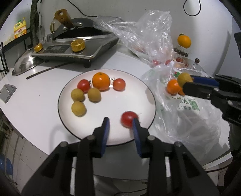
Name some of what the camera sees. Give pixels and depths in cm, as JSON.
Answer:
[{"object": "small red tomato", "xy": [129, 121], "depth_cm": 12.8}, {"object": "orange", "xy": [100, 80], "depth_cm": 17.9}, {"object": "white plate", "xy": [115, 133], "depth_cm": 13.4}]

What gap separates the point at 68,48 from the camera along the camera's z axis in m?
0.217

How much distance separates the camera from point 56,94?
0.181 m

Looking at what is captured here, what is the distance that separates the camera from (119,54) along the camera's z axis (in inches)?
15.73

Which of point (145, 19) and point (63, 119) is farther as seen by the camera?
point (145, 19)

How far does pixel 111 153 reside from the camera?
119mm

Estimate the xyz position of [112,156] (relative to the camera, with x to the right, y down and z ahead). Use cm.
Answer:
(-1.0, 8.7, 11.6)

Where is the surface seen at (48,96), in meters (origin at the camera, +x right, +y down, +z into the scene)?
(-0.172, -0.002, 0.174)

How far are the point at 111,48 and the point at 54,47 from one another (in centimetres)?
30.6

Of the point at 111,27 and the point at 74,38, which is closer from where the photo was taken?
the point at 74,38

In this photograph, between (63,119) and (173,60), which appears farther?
(173,60)

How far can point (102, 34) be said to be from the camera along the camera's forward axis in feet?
0.994

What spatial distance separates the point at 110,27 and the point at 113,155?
1.479ft

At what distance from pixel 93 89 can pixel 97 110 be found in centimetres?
4.0

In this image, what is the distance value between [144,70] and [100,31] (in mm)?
269

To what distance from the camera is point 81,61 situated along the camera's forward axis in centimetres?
23.8

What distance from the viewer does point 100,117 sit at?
6.05 inches

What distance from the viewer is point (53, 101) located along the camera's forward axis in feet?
0.549
